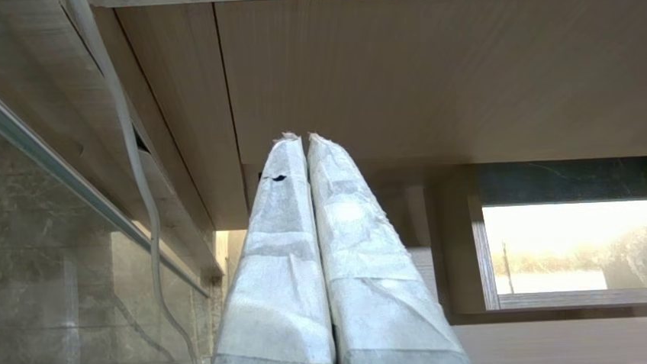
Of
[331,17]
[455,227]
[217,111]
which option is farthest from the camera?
[455,227]

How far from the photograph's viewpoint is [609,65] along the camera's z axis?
0.40 metres

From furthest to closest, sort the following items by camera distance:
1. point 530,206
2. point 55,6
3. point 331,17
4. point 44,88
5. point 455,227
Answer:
point 530,206, point 455,227, point 331,17, point 44,88, point 55,6

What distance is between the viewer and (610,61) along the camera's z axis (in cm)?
38.8

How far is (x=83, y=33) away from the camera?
0.21 metres

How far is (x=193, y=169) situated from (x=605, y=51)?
385mm

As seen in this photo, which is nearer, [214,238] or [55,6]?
[55,6]

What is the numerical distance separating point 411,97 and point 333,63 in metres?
0.09

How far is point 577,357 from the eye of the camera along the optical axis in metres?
0.73

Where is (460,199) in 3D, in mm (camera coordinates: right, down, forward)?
(179, 25, 693)

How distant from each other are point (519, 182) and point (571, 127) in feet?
1.14

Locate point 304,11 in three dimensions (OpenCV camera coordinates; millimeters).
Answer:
(-13, -101, 292)

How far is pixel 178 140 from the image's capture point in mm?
451

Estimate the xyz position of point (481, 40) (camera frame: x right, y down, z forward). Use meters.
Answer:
(0.102, -0.094, 0.343)

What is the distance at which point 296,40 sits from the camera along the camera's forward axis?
1.047 ft

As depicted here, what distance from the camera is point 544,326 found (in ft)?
2.44

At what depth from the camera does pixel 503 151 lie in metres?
0.57

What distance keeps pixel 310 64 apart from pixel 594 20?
18.2 cm

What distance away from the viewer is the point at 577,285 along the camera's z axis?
2.565ft

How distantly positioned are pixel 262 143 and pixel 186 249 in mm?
251

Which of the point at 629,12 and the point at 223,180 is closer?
the point at 629,12

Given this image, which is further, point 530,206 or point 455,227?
point 530,206

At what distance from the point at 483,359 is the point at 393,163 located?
1.110 feet
